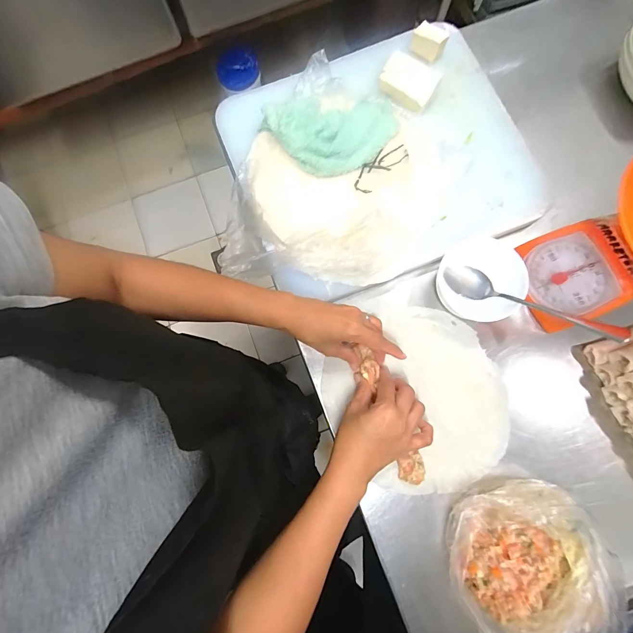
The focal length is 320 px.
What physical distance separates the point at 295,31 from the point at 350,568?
195.0 centimetres

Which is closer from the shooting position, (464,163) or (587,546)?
(587,546)

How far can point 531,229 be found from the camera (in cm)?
45.4

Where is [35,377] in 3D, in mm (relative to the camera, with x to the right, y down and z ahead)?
(-162, 35, 186)

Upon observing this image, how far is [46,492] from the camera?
164 mm

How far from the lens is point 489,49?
50.3 cm

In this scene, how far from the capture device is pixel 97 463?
19.7 cm

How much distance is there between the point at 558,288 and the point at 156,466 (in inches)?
18.42

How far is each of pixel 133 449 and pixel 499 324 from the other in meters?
0.44

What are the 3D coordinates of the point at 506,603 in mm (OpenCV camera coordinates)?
(200, 301, 338)

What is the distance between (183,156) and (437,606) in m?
1.81

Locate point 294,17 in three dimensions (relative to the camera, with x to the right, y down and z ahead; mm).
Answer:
(-85, -1142, 1229)

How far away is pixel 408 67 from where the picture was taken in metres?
0.44

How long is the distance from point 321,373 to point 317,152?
0.943ft

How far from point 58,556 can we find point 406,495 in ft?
1.16

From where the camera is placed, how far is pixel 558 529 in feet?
1.13

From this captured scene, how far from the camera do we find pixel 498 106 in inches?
18.01

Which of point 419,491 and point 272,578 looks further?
point 419,491

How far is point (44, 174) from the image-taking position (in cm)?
156.3

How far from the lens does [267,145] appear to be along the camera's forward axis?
0.45m

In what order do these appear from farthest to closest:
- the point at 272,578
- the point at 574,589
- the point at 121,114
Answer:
1. the point at 121,114
2. the point at 574,589
3. the point at 272,578

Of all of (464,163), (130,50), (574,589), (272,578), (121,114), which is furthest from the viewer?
(121,114)

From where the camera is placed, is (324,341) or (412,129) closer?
(324,341)
